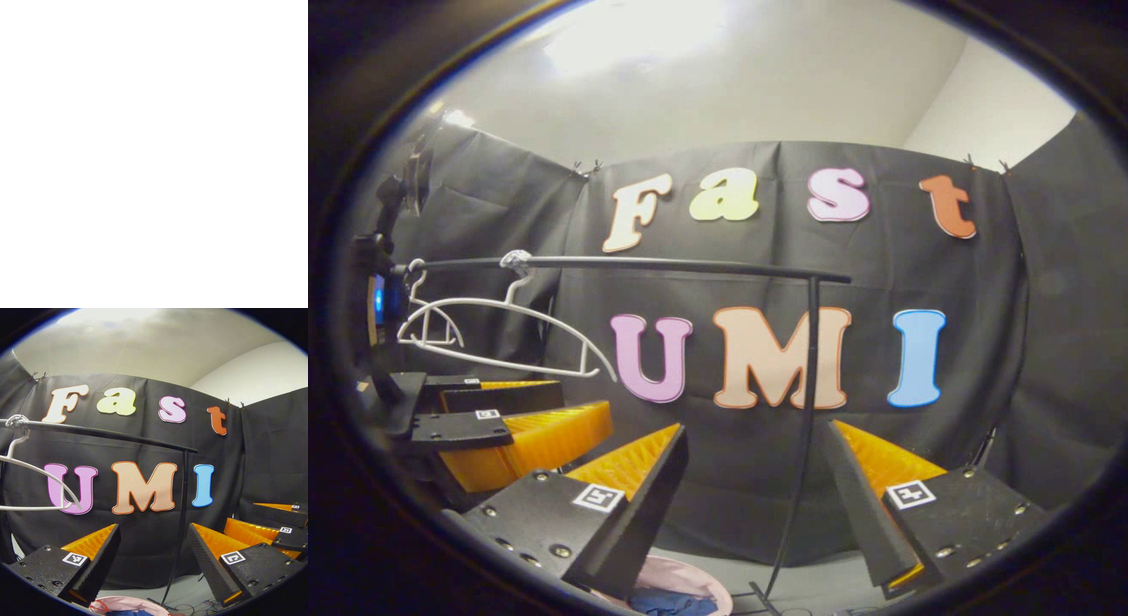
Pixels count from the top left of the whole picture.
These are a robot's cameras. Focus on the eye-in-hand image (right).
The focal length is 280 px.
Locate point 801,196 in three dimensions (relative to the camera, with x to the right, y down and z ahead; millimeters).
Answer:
(253, -399, 767)

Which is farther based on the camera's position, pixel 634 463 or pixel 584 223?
pixel 584 223

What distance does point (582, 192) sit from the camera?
1131 millimetres

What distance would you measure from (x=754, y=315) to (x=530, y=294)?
2.765 feet

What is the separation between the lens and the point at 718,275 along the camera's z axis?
792 mm

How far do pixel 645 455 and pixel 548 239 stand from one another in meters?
1.168

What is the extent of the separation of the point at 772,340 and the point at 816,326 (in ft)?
1.045

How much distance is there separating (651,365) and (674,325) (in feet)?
0.522

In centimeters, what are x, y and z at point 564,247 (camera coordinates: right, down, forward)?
(-68.5, -29.7, 103.7)

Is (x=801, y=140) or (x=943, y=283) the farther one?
(x=801, y=140)

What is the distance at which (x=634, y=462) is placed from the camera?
104 millimetres

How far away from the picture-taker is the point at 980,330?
1.670 feet

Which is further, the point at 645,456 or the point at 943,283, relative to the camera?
the point at 943,283

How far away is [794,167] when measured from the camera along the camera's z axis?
805 millimetres

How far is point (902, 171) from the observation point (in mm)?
674

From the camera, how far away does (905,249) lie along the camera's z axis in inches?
24.73

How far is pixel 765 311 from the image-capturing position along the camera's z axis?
0.724m

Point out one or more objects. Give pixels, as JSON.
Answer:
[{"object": "blue cloth", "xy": [664, 601]}]
